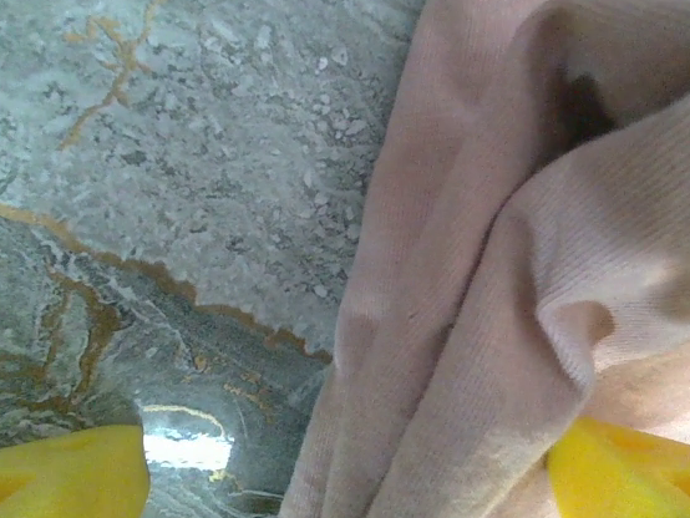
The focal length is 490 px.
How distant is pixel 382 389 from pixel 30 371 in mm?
59

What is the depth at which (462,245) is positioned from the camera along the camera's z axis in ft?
0.26

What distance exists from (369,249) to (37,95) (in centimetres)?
5.9

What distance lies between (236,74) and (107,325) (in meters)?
0.05

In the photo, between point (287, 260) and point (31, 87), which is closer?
point (31, 87)

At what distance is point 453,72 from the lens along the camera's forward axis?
9.1 centimetres

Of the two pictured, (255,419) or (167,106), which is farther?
(255,419)

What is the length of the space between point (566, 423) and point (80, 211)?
0.08 m

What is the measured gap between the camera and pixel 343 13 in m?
0.08

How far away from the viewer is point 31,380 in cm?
8.1

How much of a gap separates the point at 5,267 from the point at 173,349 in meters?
0.03

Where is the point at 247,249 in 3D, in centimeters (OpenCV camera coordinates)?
(-1.8, -0.2, 8.9)

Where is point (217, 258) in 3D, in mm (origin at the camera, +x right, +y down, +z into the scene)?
(-23, 0, 87)

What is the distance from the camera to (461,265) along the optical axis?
7.8cm

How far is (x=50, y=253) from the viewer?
7.7 cm

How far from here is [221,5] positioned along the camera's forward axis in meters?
0.08

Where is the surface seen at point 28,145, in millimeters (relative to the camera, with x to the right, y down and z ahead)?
(-48, -17, 73)

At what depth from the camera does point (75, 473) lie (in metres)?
0.07

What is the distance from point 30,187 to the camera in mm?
74

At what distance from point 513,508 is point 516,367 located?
45 mm
